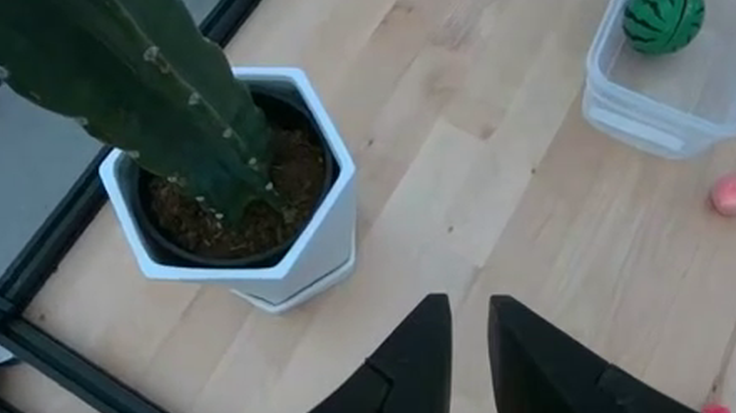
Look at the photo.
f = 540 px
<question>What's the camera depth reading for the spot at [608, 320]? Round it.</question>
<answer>approx. 39 centimeters</answer>
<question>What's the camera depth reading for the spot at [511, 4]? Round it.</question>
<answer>approx. 49 centimeters</answer>
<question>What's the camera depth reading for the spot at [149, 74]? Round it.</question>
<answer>approx. 19 centimeters</answer>
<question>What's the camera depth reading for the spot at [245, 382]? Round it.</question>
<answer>approx. 41 centimeters</answer>
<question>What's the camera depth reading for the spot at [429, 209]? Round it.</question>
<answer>approx. 43 centimeters</answer>
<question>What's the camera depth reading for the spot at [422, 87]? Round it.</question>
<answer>approx. 47 centimeters</answer>
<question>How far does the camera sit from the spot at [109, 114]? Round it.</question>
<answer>approx. 20 centimeters</answer>
